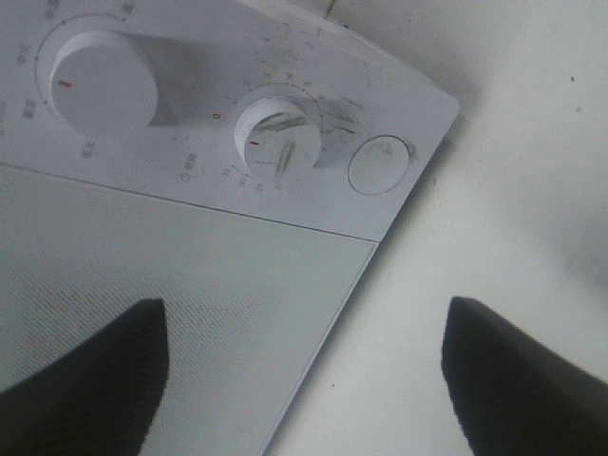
Across, is the round dial at pixel (277,138) bigger than 1.6 cm?
A) Yes B) No
A)
Width of the round button at pixel (378,165) please.
A) 2.1 cm B) 0.8 cm C) 1.3 cm D) 3.5 cm
D)
Distance from the round button at pixel (378,165) to the round dial at pixel (277,138)?
A) 24.0 cm B) 6.9 cm C) 12.8 cm D) 3.7 cm
B)
For my depth test, please say which of the round dial at pixel (277,138) and the round button at pixel (378,165) is the farther object.
A) the round dial B) the round button
B)
